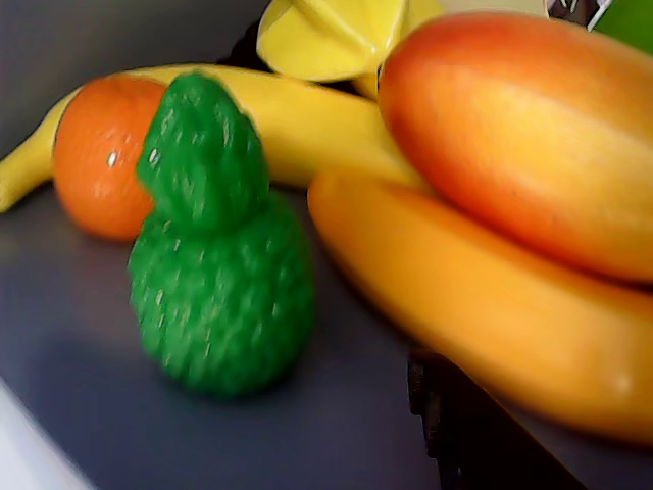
Compared with the surface at (348, 333), is the surface at (370, 31) farther from the camera? yep
